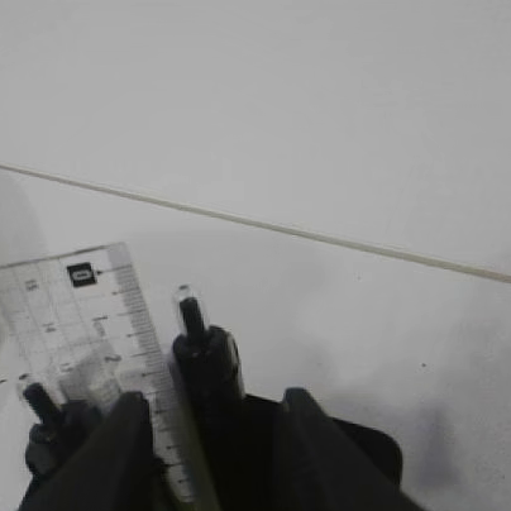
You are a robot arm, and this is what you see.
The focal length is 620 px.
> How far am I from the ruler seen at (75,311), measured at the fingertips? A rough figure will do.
~3cm.
